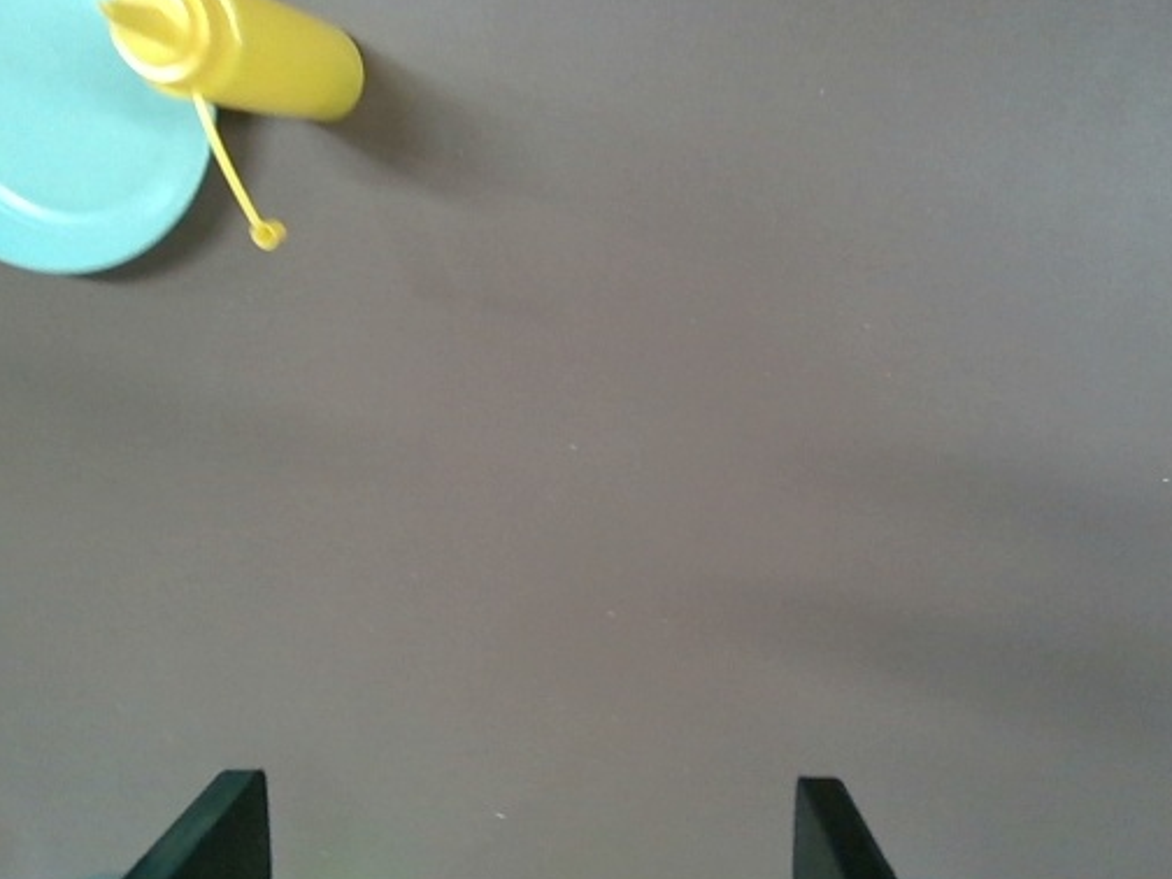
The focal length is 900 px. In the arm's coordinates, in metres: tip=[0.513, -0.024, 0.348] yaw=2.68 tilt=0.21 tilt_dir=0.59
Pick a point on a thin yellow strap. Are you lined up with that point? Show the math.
Thin yellow strap: pixel (270, 233)
Spot straight below the gripper: (637, 394)
Offset right in the picture ≈ -0.143 m
Offset up in the picture ≈ 0.092 m
Picture right, in the arm's axes = (cos(yaw), sin(yaw)) = (cos(2.68), sin(2.68)) = (-0.895, 0.445)
Picture up, in the arm's axes = (-sin(yaw), cos(yaw)) = (-0.445, -0.895)
Move = offset right * picture right + offset up * picture up = -0.143 * (-0.895, 0.445) + 0.092 * (-0.445, -0.895) = (0.087, -0.146) m
Goal = tip + move = (0.513, -0.024) + (0.087, -0.146) = (0.600, -0.170) m
Distance to move = sqrt(0.087^2 + (-0.146)^2) = 0.170 m
Lined up (within 0.02 m)? 0.170 >= 0.02, so no
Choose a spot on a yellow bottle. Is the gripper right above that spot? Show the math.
Yellow bottle: pixel (203, 36)
Spot straight below the gripper: (637, 394)
Offset right in the picture ≈ -0.149 m
Offset up in the picture ≈ 0.164 m
Picture right, in the arm's axes = (cos(yaw), sin(yaw)) = (cos(2.68), sin(2.68)) = (-0.895, 0.445)
Picture up, in the arm's axes = (-sin(yaw), cos(yaw)) = (-0.445, -0.895)
Move = offset right * picture right + offset up * picture up = -0.149 * (-0.895, 0.445) + 0.164 * (-0.445, -0.895) = (0.060, -0.213) m
Goal = tip + move = (0.513, -0.024) + (0.060, -0.213) = (0.573, -0.237) m
Distance to move = sqrt(0.060^2 + (-0.213)^2) = 0.221 m
Lined up (within 0.02 m)? 0.221 >= 0.02, so no
